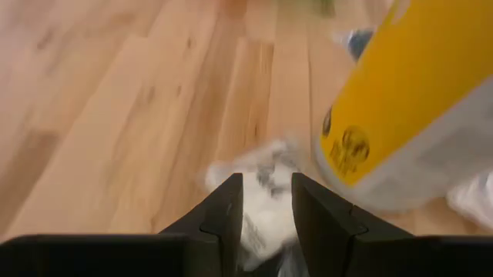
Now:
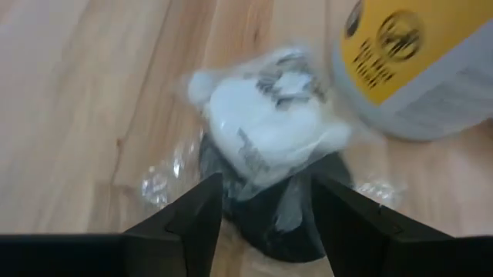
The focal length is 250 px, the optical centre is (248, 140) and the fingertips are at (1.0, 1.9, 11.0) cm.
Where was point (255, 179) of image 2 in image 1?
[257, 253]
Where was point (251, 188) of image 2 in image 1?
[254, 260]
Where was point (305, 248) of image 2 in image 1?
out of view
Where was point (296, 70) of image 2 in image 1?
[287, 161]
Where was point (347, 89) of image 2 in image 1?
[327, 174]
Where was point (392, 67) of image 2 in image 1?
[354, 163]
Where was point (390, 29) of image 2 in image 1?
[349, 138]
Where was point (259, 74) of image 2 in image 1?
[259, 166]
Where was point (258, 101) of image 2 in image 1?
[258, 191]
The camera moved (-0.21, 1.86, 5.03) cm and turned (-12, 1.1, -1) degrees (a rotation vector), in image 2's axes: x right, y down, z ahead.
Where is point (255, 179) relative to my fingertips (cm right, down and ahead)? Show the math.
Match in image 1: (257, 253)
Lens distortion: small
Without the rotation = (257, 253) rotated by (12, -1.1, 1) degrees = (250, 195)
Parallax in y = 195 - 179 = 16 px
Pixels from centre = 195 - 140 = 55 px
Depth = (focal length × move down - pixels from centre × move ahead) / parallax = (250 × 1.86 - 55 × 5.03) / 16 = (465 - 276.65) / 16 = 188.35 / 16 = 11.8 cm
Right of the camera = (x - centre x) × depth / focal length = (255 - 248) × 11.8 / 250 = 0.3 cm
Down from the camera = (y - centre y) × depth / focal length = (179 - 140) × 11.8 / 250 = 1.8 cm
Offset = (right, down, depth) - fingertips = (0.3, 1.8, 11.8) - (1.0, 1.9, 11.0) = (-0.7, -0.1, 0.8) cm
Is that point where the fingertips would close? maybe
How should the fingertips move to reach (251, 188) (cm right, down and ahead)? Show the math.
Match in image 1: (254, 260)
Lens distortion: small, but there's too little parallax to triangulate reliably
Depth by eye ≈ 12.0 cm
Right of the camera = (x - centre x) × depth / focal length = (251 - 248) × 12.0 / 250 = 0.1 cm
Down from the camera = (y - centre y) × depth / focal length = (188 - 140) × 12.0 / 250 = 2.3 cm
Offset = (right, down, depth) - fingertips = (0.1, 2.3, 12.0) - (1.0, 1.9, 11.0) = (-0.9, 0.4, 1.0) cm
Is that point where the fingertips would close? maybe
